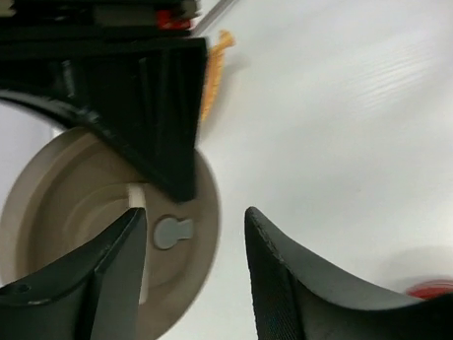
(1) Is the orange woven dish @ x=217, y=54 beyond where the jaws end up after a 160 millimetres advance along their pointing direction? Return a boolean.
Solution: true
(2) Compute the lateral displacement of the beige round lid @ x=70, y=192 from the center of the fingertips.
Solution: left by 52 millimetres
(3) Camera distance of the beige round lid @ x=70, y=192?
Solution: 163 millimetres
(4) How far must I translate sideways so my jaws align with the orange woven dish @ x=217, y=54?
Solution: right by 32 millimetres
